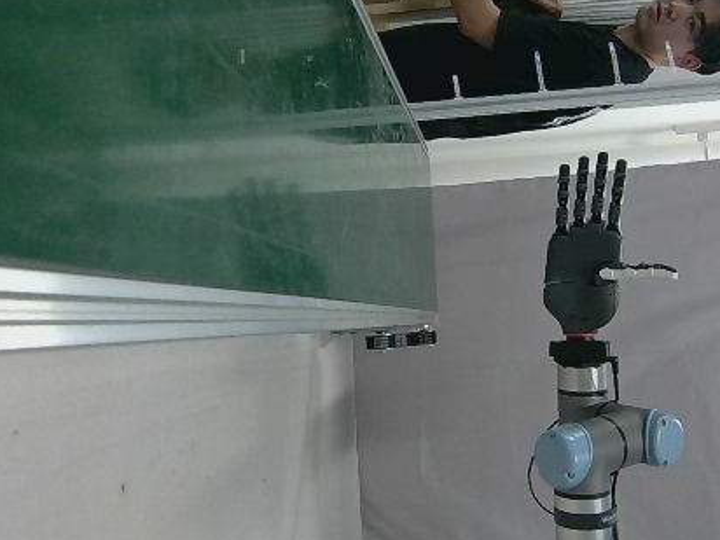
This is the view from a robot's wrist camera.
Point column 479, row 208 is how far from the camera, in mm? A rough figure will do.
The depth is 1589 mm.
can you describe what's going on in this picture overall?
a robot arm with a dark, human-like hand stands on the right in front of a plain greyish backdrop. a big green board with a silver metal edge fills the upper left. at the top right there's someone in a black top who appears sideways in the frame.
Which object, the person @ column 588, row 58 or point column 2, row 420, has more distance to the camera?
Farther: the person @ column 588, row 58
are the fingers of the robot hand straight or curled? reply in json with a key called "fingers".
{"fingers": "straight"}
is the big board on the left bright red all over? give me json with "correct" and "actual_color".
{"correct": false, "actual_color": "green"}
